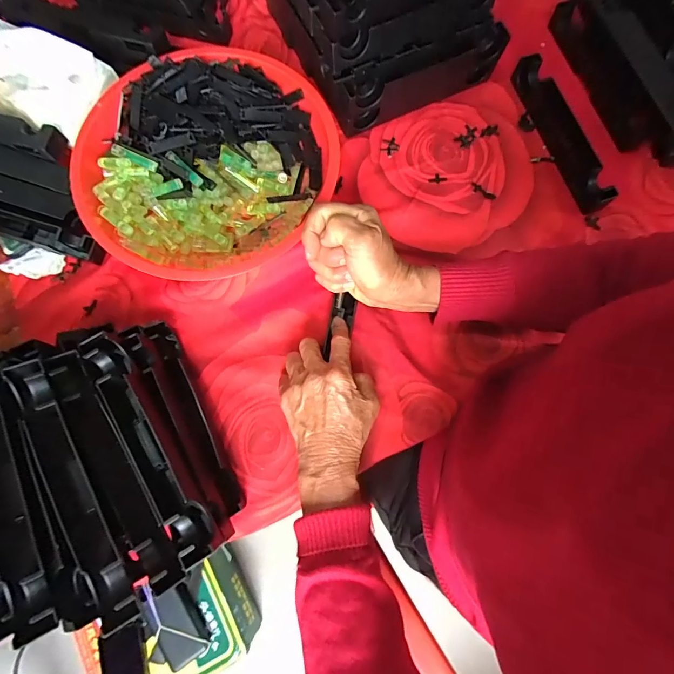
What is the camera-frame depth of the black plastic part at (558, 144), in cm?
45.6
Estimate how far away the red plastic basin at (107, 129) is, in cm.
40.3
